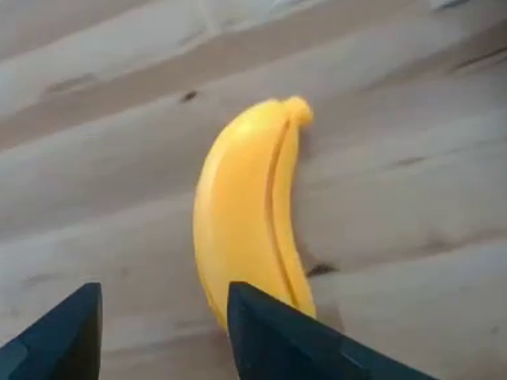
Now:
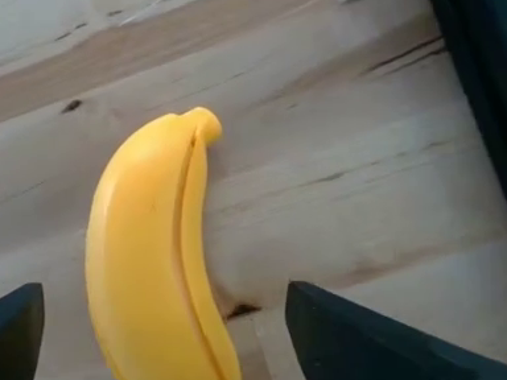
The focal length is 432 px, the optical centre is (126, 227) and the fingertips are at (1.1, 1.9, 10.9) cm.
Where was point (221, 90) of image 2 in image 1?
[316, 83]
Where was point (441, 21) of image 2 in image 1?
out of view
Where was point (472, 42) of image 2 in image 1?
out of view
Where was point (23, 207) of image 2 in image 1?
[145, 173]
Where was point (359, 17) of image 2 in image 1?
[450, 21]
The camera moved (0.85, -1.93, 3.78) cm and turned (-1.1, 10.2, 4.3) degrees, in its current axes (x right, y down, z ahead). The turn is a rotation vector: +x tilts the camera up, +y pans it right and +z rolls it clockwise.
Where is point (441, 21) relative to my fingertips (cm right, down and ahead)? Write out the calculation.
In image 1: out of view, so can't triangulate
Depth ~ 14.0 cm
Right of the camera ~ 10.4 cm
Down from the camera ~ -6.8 cm
From the fingertips = (right, down, depth) - fingertips = (10.4, -6.8, 14.0) - (1.1, 1.9, 10.9) = (9.3, -8.7, 3.1) cm
Would the fingertips close on that exact spot? no
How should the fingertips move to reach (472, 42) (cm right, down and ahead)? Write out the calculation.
In image 1: out of view, so can't triangulate
Depth ~ 13.4 cm
Right of the camera ~ 10.9 cm
Down from the camera ~ -5.8 cm
From the fingertips = (right, down, depth) - fingertips = (10.9, -5.8, 13.4) - (1.1, 1.9, 10.9) = (9.8, -7.7, 2.5) cm
Would the fingertips close on that exact spot? no
